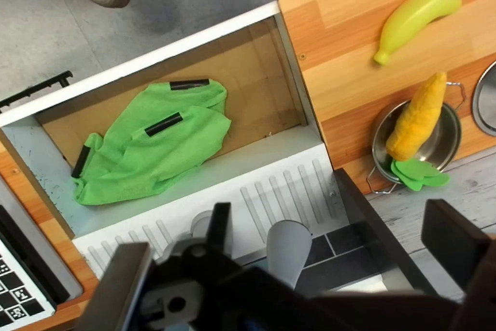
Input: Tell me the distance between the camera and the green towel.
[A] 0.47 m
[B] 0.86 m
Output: [A]
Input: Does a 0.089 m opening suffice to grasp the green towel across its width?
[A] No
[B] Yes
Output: [A]
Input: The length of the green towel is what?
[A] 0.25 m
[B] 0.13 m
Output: [A]
